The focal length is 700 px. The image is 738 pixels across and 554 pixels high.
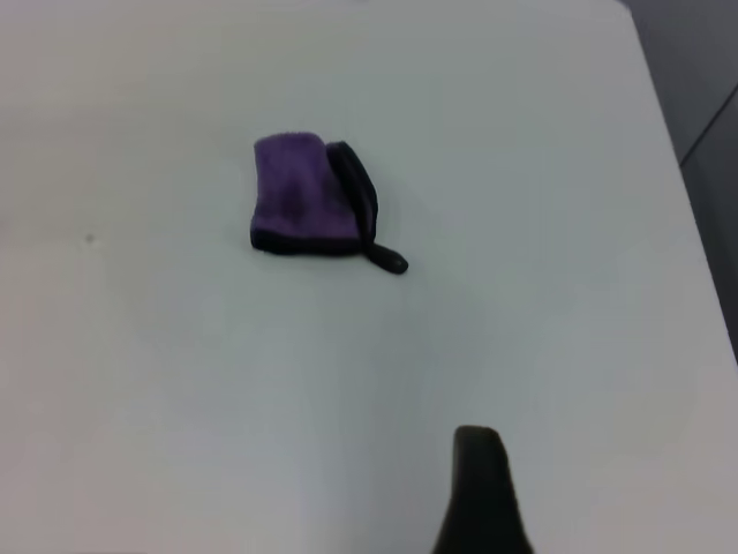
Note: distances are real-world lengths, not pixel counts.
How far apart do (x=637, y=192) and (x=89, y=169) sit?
18.68 inches

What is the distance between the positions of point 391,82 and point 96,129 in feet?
0.891

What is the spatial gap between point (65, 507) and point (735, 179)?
2.618 feet

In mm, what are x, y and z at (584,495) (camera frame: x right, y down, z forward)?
(154, 149, 494)

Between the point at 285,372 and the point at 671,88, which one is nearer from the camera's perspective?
the point at 285,372

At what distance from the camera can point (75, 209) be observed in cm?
57.9

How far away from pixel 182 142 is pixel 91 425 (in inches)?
10.13

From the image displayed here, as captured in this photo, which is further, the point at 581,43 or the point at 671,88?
the point at 671,88

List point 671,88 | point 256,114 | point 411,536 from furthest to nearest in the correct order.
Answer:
point 671,88
point 256,114
point 411,536

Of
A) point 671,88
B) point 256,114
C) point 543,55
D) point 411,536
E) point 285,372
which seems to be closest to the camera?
point 411,536

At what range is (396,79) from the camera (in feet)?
2.209

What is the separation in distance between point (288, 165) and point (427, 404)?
0.744 feet

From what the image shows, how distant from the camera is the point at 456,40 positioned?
70.3cm

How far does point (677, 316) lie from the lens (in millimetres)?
565

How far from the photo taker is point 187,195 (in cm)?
59.2

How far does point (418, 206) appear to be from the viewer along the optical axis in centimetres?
60.2

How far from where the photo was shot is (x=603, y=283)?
0.576 meters

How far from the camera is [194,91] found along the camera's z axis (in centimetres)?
64.9

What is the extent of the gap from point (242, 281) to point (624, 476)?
318 mm

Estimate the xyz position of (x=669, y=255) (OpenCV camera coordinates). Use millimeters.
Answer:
(257, -23, 593)

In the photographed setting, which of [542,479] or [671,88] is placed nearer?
[542,479]

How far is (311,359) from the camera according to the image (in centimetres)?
52.8

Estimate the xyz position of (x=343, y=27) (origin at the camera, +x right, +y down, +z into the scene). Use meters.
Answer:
(-0.020, -0.255, 0.703)
